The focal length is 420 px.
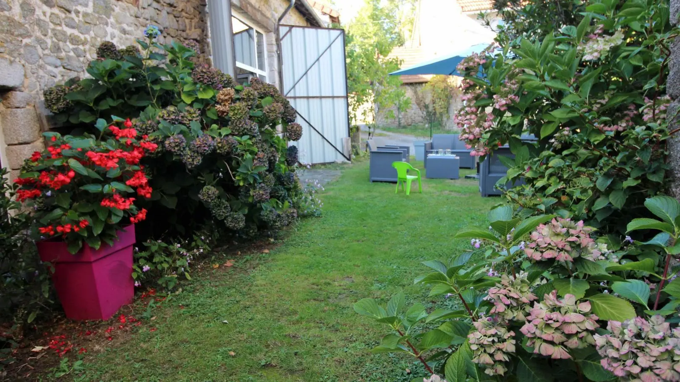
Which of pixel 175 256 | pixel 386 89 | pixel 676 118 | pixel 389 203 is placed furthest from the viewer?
pixel 386 89

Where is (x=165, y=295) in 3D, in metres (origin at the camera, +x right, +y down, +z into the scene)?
(-1.30, 0.78, 3.13)

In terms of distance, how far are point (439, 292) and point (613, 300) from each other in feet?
1.41

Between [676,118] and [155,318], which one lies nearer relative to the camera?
[676,118]

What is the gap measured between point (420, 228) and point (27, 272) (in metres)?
3.60

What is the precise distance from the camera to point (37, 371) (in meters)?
2.21

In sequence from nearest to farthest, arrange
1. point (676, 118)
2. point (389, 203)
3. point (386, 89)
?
point (676, 118) < point (389, 203) < point (386, 89)

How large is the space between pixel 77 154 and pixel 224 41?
336cm

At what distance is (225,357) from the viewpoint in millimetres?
2311

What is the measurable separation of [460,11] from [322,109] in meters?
12.7

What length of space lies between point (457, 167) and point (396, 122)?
15388mm

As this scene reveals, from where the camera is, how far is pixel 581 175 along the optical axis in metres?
2.17

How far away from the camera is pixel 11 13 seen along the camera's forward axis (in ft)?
9.67

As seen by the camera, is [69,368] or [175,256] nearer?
[69,368]

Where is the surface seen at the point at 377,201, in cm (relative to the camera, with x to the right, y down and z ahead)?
(57, 16, 634)

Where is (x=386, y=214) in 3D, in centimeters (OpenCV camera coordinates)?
(61, 31, 552)

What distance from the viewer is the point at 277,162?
4516 millimetres

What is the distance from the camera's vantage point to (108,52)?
361 centimetres

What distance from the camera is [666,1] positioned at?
222 cm

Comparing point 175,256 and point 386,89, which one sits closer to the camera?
point 175,256

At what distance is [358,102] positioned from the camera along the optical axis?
1297 cm

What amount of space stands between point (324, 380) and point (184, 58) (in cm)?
309

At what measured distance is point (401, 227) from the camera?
488 cm
